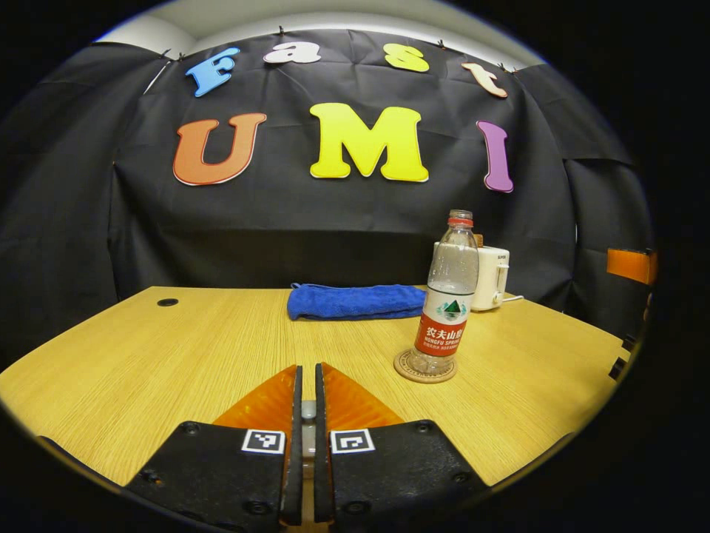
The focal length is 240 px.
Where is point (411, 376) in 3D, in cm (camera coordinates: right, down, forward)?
(7.5, 14.9, 25.5)

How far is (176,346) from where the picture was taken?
0.25 meters

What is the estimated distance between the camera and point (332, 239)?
0.61 m

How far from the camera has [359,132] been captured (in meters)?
0.58

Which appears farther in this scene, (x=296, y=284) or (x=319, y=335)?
(x=296, y=284)

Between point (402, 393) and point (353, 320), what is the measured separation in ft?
0.76

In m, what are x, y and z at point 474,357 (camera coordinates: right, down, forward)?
(0.185, 0.150, 0.298)

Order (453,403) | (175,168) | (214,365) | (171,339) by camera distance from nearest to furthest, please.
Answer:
1. (453,403)
2. (214,365)
3. (171,339)
4. (175,168)

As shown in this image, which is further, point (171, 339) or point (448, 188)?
point (448, 188)

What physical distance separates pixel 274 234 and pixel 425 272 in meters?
0.45

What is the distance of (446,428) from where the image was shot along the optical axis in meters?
0.16

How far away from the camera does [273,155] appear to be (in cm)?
56.1

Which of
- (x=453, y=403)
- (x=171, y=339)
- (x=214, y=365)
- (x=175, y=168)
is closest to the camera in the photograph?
(x=453, y=403)

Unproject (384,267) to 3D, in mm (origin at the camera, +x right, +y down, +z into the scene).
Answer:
(86, 3, 667)

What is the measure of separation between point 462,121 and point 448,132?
0.370ft

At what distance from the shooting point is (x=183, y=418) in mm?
130

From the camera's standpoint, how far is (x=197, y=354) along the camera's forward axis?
9.86 inches

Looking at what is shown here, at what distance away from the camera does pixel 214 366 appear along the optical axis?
234mm

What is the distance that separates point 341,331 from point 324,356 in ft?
0.31

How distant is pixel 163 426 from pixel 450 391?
0.989ft

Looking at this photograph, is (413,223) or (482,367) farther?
(413,223)

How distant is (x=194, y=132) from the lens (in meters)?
0.50

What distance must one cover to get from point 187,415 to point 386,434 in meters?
0.20
